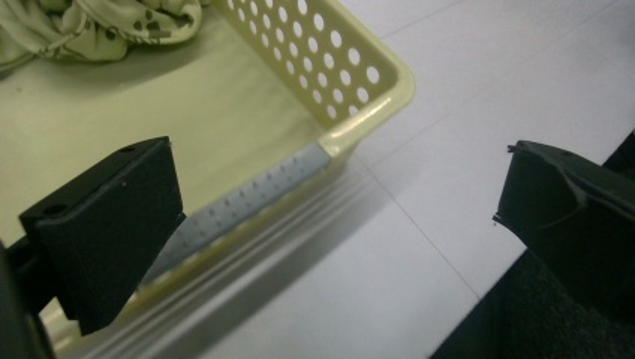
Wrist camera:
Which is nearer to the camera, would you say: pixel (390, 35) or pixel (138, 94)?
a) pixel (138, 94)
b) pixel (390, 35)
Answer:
a
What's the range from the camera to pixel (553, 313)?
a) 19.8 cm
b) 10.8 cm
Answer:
a
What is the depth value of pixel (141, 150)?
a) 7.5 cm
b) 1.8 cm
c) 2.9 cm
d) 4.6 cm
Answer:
a
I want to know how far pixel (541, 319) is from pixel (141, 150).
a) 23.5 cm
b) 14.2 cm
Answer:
a
